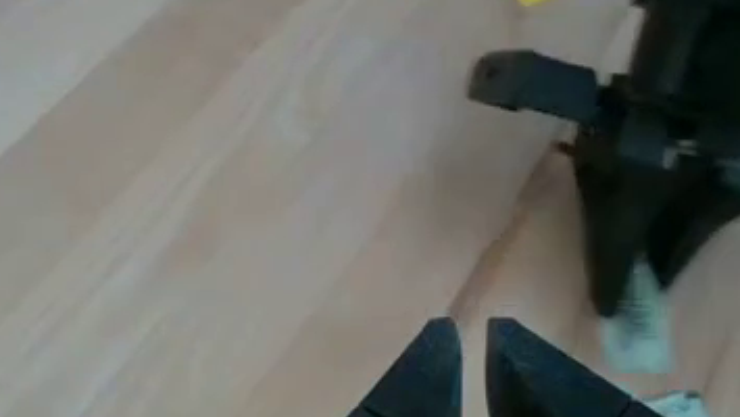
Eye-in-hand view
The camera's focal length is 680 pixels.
depth of pixel <136, 342>
In m, please. Roughly is fine. Digits only.
=> 0.26
How far off is pixel <140, 7> from whoever took this picture, in m? Roughly is fine. Digits only.
=> 0.31
How far would I have to move to get from pixel <136, 342> to pixel <305, 409> in a straight line, in m? Roughly is fine. Digits only.
=> 0.07
need distance pixel <580, 190> to pixel <140, 7>
In m, please. Roughly is fine. Digits only.
=> 0.22
